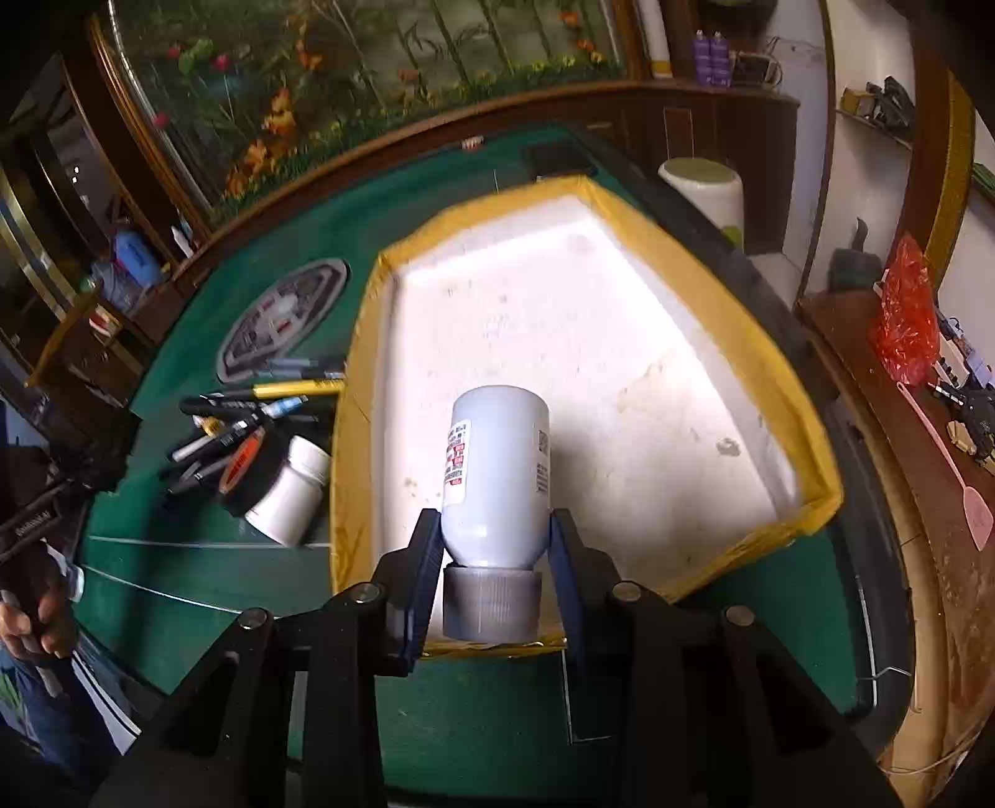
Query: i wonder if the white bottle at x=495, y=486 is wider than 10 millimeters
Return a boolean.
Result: True
